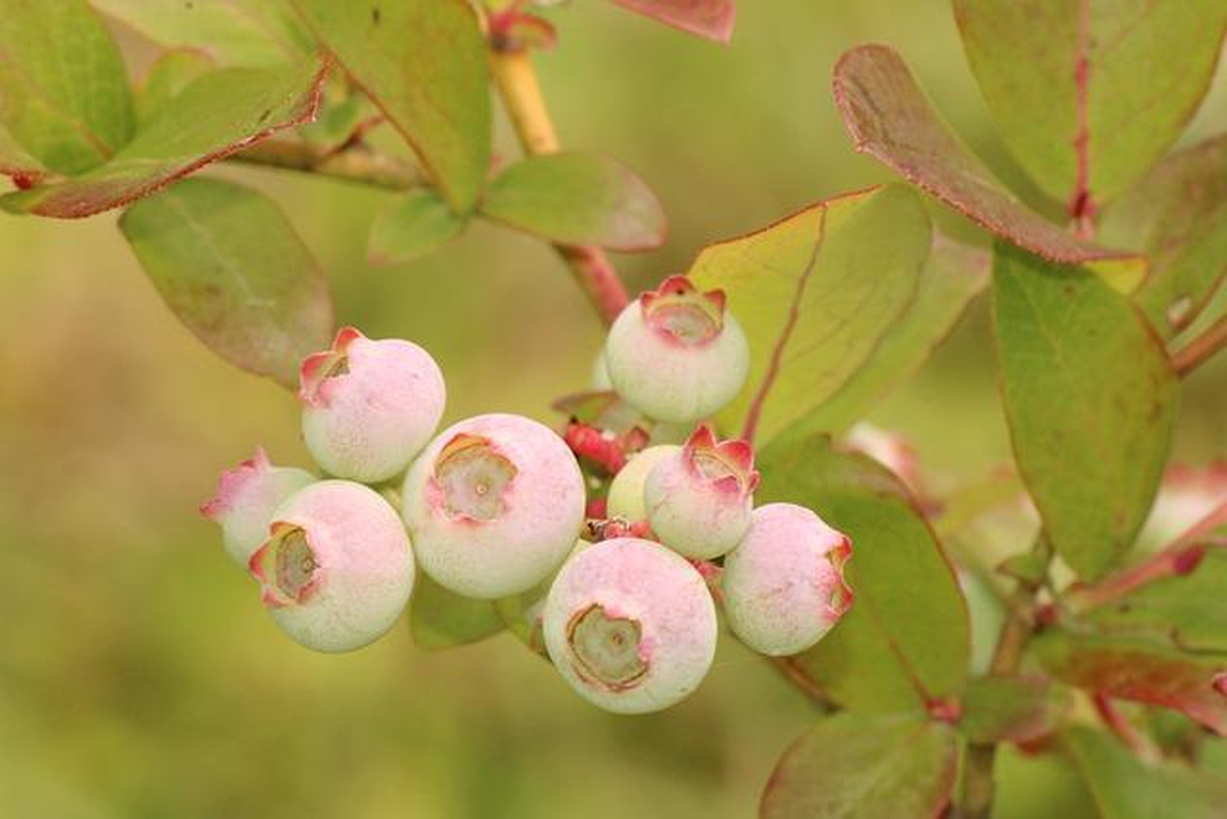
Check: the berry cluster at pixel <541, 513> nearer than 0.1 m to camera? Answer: No.
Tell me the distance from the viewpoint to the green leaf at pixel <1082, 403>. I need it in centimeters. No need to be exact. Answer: Approximately 19 cm.
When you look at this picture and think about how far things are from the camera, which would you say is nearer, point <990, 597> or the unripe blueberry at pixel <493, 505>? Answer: The unripe blueberry at pixel <493, 505>.
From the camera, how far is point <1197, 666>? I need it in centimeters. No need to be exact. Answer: Approximately 18 cm.
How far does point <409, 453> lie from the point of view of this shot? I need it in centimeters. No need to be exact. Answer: Approximately 16 cm.
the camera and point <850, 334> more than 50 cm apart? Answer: No.
